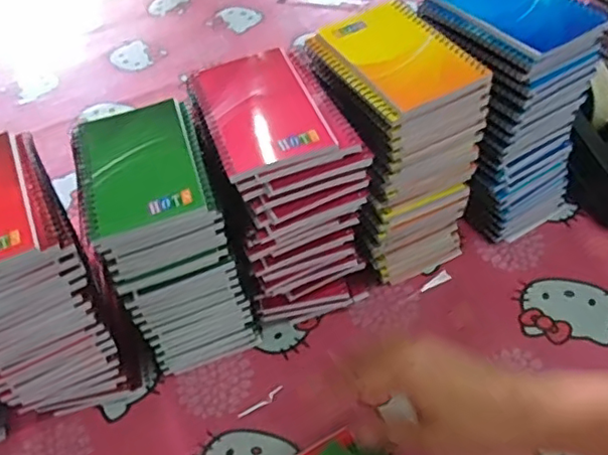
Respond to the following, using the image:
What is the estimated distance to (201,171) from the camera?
0.440m

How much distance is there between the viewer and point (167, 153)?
0.449 meters

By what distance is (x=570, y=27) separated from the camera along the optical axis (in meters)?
0.478

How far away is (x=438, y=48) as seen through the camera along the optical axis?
47.6 cm

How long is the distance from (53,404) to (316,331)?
0.775 feet

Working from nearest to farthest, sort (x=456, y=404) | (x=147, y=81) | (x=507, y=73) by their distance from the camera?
1. (x=456, y=404)
2. (x=507, y=73)
3. (x=147, y=81)

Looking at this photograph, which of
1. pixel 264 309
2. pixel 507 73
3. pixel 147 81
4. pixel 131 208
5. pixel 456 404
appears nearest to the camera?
pixel 456 404

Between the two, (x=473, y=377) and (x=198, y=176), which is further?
(x=198, y=176)

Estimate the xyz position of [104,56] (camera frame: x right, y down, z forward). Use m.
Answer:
(-0.299, -0.255, 0.901)

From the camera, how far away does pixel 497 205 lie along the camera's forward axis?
572 millimetres

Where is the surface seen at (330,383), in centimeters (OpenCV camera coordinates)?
(2.4, 13.7, 53.1)

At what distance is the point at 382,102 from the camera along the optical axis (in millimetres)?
451

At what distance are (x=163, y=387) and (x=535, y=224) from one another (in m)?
0.397

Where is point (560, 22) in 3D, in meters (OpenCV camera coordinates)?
(0.206, -0.164, 0.483)

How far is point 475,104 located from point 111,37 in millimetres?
665

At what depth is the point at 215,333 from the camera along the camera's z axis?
0.529 metres

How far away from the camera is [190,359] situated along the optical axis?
1.765ft

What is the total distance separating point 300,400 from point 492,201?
25.9cm

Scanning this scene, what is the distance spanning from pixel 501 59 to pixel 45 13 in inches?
32.59

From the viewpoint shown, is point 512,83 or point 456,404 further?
point 512,83

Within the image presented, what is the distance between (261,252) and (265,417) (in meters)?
0.143

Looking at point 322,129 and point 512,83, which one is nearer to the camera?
point 322,129

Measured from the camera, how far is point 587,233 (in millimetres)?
611
